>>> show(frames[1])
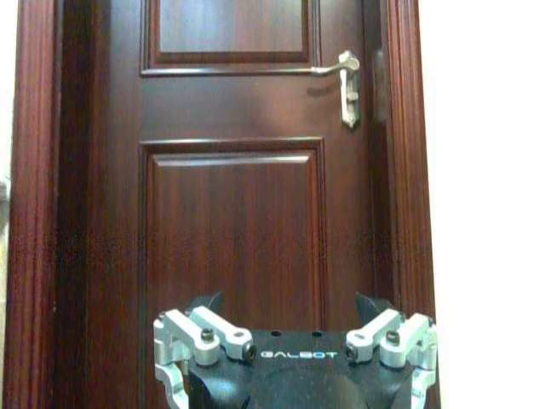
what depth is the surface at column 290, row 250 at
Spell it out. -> six hundred seventy-eight millimetres
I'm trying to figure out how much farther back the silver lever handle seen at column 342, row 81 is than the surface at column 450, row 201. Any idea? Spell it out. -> ninety-two millimetres
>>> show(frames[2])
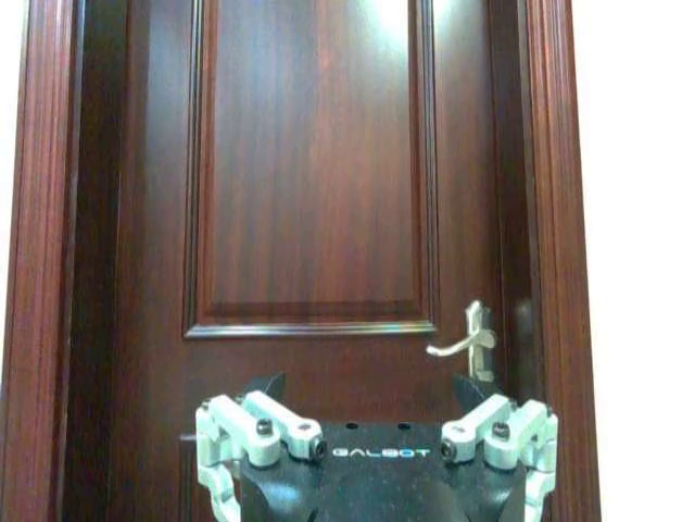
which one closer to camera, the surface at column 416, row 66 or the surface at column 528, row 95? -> the surface at column 528, row 95
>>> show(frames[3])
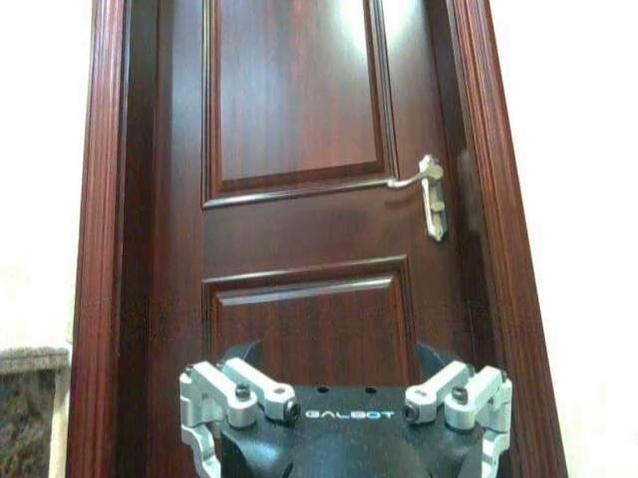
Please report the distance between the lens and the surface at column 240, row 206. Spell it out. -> seven hundred forty-two millimetres
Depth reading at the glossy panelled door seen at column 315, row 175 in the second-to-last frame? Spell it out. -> six hundred fifty millimetres
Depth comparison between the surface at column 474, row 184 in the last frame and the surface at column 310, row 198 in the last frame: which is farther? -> the surface at column 310, row 198 in the last frame
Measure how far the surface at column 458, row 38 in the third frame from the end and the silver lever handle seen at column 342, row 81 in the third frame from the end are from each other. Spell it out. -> two hundred sixty-two millimetres
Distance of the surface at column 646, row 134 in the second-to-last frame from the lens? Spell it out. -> five hundred seventy-three millimetres
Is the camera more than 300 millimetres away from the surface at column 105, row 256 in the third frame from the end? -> yep
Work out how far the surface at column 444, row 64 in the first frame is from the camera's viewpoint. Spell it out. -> six hundred twenty-three millimetres
